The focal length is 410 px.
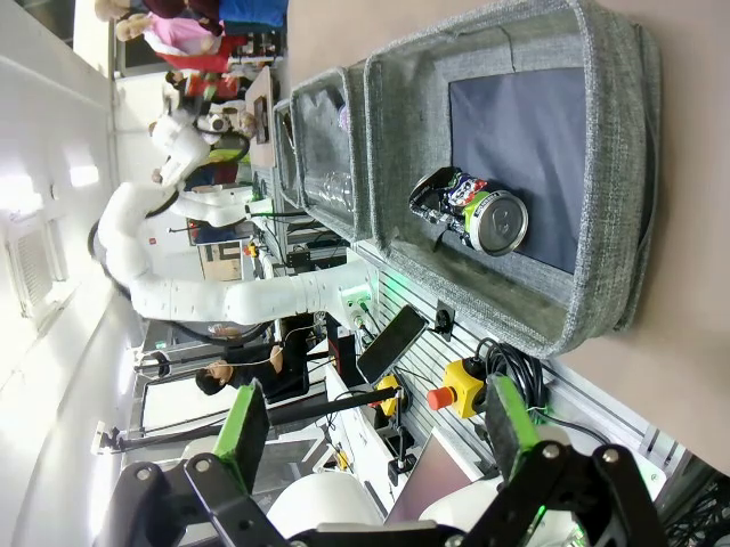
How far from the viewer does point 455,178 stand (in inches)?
16.09

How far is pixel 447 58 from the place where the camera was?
379 millimetres

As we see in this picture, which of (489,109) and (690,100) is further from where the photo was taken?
(489,109)

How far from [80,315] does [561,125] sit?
388.2 centimetres

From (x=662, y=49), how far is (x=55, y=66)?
4498mm

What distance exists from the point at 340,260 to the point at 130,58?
5.036m

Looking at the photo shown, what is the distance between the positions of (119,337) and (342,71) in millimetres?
4587

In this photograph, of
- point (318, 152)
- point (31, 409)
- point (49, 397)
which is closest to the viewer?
point (318, 152)

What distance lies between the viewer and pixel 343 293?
1087 millimetres

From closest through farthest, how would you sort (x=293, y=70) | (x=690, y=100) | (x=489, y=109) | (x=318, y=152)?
(x=690, y=100), (x=489, y=109), (x=318, y=152), (x=293, y=70)

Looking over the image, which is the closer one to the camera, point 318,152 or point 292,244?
point 318,152

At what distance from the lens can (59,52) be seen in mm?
2802

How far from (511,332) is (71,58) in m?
4.983

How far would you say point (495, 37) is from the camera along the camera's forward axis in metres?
0.300

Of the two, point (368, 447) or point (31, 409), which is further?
point (31, 409)

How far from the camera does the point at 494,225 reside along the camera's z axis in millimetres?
334

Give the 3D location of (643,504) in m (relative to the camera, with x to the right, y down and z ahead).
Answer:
(0.074, 0.059, 0.080)

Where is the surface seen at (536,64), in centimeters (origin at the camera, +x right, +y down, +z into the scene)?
(14.0, -17.8, 28.5)

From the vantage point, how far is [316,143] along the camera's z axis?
719 millimetres

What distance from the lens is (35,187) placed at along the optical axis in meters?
2.459

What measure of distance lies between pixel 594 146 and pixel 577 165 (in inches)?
4.48

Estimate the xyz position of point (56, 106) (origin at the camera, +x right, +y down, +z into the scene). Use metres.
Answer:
(-2.915, -1.657, 2.859)

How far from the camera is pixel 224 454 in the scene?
114mm
